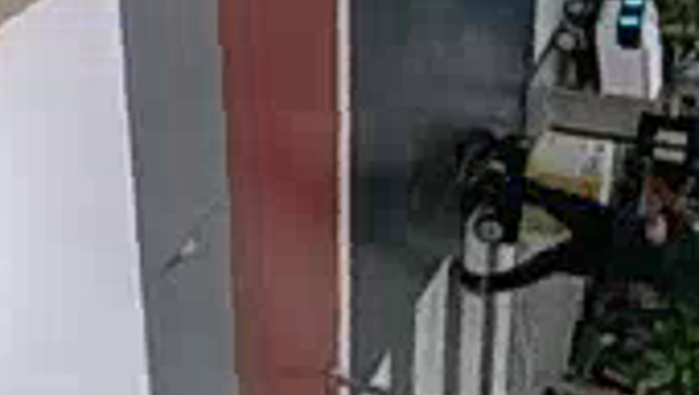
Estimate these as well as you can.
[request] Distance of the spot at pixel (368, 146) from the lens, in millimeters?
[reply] 3768 mm
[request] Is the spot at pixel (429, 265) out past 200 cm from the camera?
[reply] yes
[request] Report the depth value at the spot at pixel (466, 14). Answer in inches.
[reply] 192.6 in
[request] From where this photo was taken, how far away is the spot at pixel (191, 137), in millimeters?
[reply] 2537 mm
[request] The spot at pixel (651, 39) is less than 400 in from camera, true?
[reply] yes
